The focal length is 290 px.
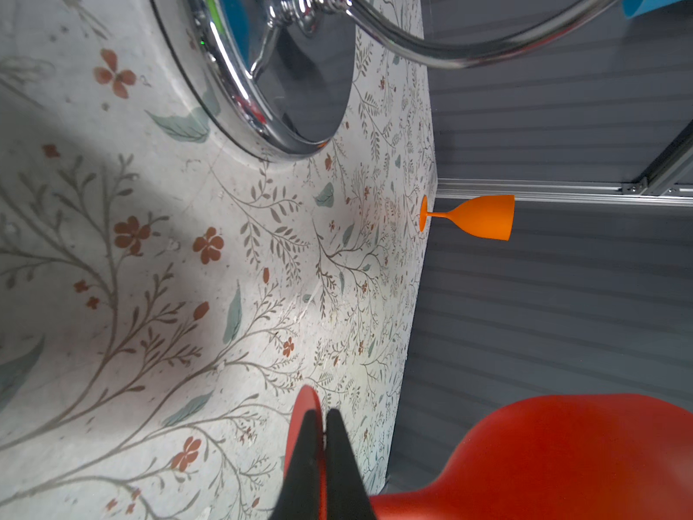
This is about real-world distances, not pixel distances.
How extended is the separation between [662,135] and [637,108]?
3.70 inches

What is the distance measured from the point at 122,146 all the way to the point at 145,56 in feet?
0.10

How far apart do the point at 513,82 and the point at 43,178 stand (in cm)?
68.6

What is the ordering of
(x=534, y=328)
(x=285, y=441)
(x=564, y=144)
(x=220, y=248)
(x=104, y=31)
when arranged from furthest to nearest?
(x=534, y=328) > (x=564, y=144) > (x=285, y=441) > (x=220, y=248) > (x=104, y=31)

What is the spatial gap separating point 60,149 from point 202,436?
0.439 feet

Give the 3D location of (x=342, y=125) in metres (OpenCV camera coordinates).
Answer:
(-0.005, -0.108, 0.250)

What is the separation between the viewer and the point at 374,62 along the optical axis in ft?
0.98

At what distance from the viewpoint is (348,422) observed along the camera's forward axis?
0.36 metres

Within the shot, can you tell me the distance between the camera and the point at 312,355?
0.827 feet

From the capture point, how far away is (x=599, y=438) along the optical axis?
0.392 feet

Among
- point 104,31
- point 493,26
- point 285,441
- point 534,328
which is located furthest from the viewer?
point 534,328

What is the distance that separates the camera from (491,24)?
0.48m

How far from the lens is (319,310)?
0.25 meters

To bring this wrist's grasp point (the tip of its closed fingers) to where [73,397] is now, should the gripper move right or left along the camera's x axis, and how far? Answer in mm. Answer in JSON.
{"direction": "left", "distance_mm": 82}

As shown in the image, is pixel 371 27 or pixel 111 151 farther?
pixel 371 27

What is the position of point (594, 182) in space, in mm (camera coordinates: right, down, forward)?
(589, -173, 756)

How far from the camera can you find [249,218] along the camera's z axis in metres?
0.16

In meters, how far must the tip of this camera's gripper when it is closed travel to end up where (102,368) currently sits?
0.08

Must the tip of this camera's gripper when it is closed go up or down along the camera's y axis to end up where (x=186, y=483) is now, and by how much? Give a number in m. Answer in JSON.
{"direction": "down", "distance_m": 0.053}

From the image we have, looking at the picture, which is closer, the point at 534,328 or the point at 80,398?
the point at 80,398

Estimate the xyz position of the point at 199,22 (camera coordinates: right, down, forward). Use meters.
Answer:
(-0.054, -0.081, 0.102)

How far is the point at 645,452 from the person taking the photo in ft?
0.39

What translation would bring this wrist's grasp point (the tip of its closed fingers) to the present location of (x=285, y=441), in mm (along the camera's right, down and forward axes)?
(-40, 83, 133)

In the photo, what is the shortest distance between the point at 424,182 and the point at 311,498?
637mm

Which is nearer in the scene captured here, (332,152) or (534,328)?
(332,152)

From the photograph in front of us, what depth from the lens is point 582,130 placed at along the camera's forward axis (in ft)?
2.05

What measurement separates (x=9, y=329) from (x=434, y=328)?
2.616ft
